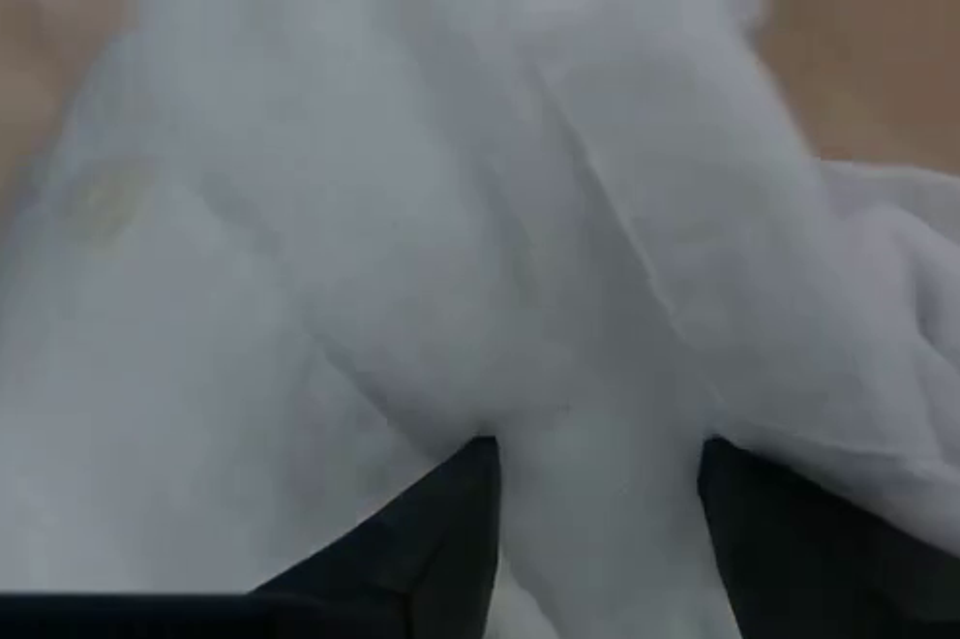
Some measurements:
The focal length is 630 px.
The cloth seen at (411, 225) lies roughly 2 in from the fingertips.
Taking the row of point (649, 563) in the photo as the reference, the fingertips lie above it.
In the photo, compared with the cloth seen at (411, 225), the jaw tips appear lower.
